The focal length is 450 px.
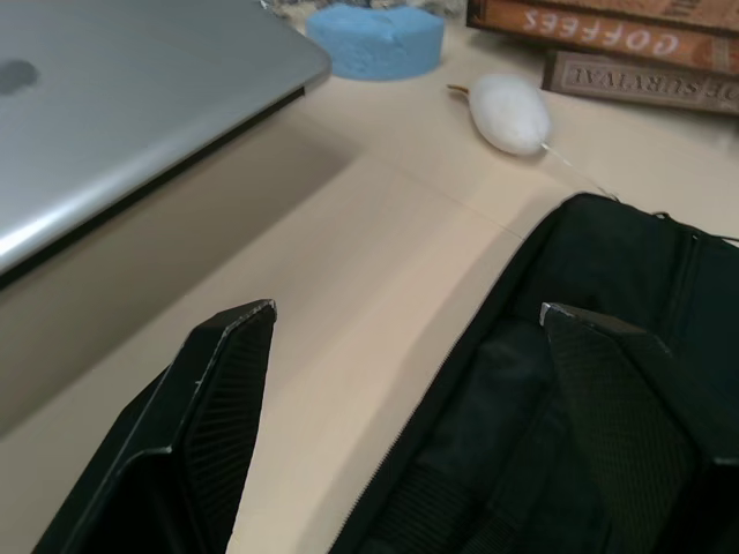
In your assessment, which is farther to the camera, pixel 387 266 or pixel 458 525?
pixel 387 266

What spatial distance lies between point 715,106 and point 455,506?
438 millimetres

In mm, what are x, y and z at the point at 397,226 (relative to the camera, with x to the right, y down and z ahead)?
(19, -34, 320)

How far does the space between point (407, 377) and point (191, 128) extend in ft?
0.55

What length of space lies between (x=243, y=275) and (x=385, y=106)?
22.3 centimetres

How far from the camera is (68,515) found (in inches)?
2.14

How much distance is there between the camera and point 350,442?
224 mm

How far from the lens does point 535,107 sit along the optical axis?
0.38 metres

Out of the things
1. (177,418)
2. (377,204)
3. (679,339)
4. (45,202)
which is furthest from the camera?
(377,204)

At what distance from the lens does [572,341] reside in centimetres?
9.2

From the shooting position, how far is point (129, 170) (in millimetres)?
195

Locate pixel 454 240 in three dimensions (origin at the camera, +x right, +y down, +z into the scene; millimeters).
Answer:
(58, -24, 316)

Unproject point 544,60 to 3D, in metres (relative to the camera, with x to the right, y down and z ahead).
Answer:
(0.190, -0.235, 0.491)

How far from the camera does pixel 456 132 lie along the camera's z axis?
1.303 ft

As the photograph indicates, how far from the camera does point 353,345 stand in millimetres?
258

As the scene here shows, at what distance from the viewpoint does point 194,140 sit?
0.21m

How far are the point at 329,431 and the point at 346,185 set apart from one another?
187 mm

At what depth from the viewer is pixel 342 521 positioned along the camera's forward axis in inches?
7.95

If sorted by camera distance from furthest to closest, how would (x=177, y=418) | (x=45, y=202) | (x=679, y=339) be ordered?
(x=679, y=339), (x=45, y=202), (x=177, y=418)

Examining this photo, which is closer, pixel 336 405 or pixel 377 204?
pixel 336 405

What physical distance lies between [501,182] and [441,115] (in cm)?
9.7

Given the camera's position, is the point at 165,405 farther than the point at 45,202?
No

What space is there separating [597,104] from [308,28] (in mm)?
297
